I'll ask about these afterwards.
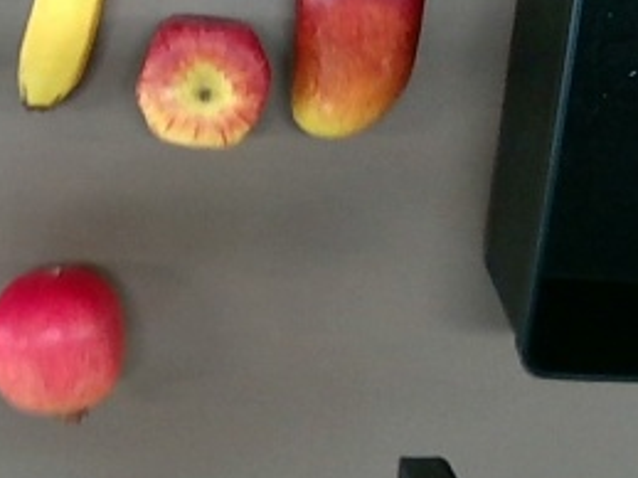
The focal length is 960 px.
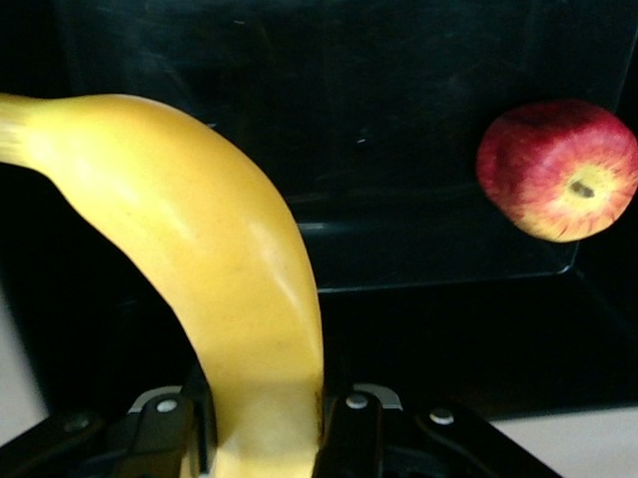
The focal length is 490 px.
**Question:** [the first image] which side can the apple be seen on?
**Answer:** Left

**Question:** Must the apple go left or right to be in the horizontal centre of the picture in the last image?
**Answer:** Left

